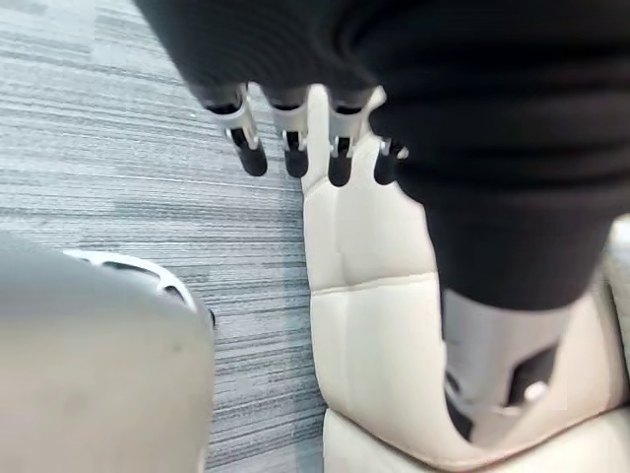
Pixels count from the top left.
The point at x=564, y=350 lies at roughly 13.4 in from the camera.
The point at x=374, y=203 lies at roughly 14.0 in from the camera.
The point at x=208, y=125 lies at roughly 24.0 in from the camera.
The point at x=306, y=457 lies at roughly 22.8 in from the camera.
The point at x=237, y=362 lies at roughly 21.9 in from the camera.
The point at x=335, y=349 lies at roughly 17.9 in from the camera.
